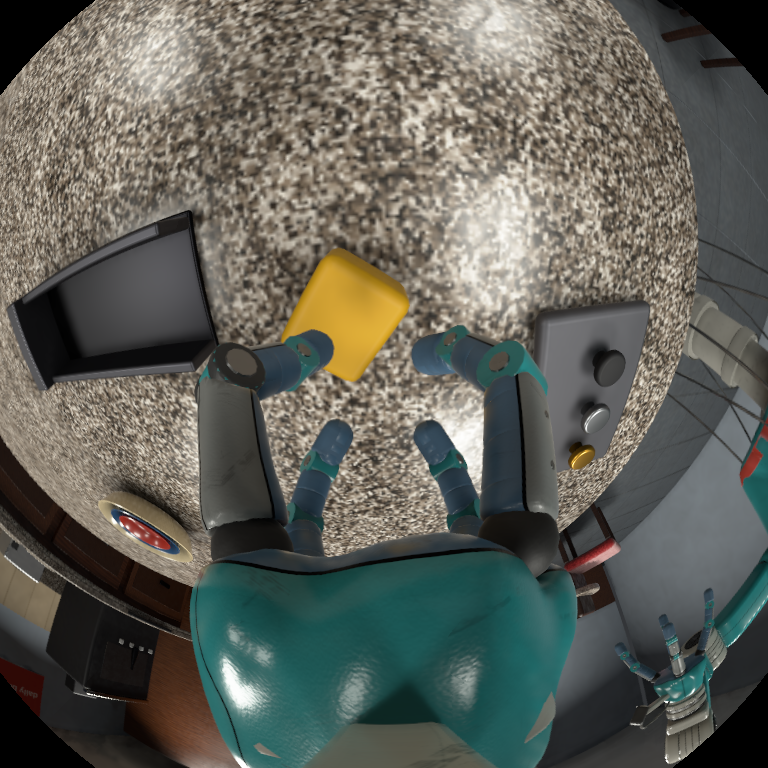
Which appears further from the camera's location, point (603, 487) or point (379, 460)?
point (603, 487)

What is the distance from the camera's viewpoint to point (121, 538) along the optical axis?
0.54 meters

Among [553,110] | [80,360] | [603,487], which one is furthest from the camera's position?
[603,487]

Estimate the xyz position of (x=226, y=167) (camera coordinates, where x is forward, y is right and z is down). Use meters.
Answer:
(0.139, -0.108, -0.149)

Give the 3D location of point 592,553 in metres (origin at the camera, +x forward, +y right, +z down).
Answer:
(1.570, 1.628, 1.324)

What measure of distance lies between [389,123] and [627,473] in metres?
2.85

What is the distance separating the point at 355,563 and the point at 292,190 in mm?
203

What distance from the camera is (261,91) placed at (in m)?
0.11

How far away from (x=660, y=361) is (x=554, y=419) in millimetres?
181

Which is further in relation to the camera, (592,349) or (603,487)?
(603,487)

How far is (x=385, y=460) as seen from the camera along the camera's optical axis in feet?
0.98

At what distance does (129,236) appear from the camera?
118 millimetres

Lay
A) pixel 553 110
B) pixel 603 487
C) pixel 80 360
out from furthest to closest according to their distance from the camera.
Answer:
pixel 603 487, pixel 80 360, pixel 553 110

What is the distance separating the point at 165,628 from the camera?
4.198 ft

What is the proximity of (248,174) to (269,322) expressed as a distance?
0.11 m

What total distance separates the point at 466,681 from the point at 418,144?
0.22m

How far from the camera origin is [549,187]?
15.2cm

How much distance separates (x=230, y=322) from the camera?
206 mm

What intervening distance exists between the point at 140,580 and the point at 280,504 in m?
2.97

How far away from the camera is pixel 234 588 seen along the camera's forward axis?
28 mm

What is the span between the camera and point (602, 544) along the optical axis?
61.01 inches

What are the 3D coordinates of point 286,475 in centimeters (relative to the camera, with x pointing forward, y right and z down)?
(31.2, -11.3, 10.6)

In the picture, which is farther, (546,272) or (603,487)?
(603,487)
